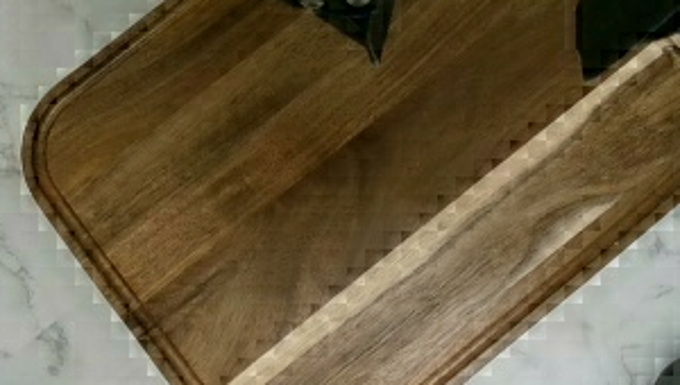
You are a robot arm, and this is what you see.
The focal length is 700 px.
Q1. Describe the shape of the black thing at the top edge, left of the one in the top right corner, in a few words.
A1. Tapering to a point at the bottom

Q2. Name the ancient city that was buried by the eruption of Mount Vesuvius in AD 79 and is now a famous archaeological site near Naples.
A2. Pompeii

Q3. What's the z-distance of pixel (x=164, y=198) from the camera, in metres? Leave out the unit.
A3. 0.454

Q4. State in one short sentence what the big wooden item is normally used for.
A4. It is normally used as a surface for cutting and chopping food.

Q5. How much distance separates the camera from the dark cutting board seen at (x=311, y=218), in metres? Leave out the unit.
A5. 0.447

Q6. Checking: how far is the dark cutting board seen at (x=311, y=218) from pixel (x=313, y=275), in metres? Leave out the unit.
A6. 0.036

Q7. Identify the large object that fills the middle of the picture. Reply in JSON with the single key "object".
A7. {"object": "cutting board"}

